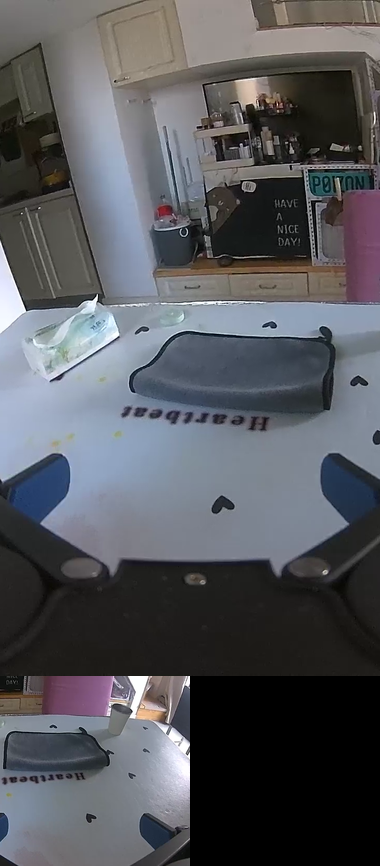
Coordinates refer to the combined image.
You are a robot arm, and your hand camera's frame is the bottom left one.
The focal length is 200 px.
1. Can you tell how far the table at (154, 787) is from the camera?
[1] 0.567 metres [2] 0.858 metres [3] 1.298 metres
[1]
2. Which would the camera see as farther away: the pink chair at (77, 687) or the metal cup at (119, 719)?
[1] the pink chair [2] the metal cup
[1]
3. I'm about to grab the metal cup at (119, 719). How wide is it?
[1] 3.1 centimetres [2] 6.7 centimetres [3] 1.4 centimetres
[2]
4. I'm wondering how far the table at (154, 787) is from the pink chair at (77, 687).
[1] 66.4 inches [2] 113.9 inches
[1]
